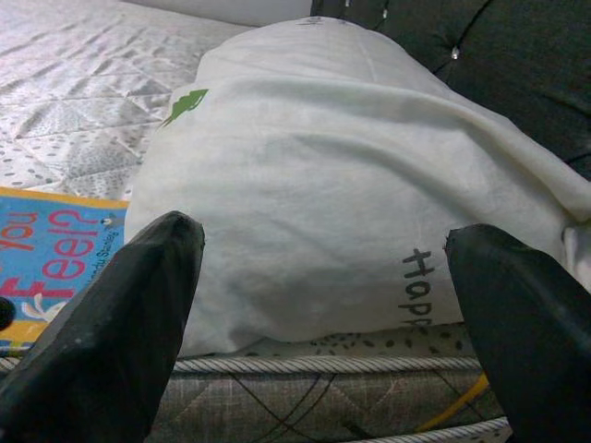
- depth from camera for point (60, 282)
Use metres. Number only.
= 0.281
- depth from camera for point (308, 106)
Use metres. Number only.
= 0.259
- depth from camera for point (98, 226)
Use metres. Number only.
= 0.342
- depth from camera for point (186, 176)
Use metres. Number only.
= 0.242
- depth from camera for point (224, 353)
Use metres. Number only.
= 0.253
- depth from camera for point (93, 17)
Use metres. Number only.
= 1.002
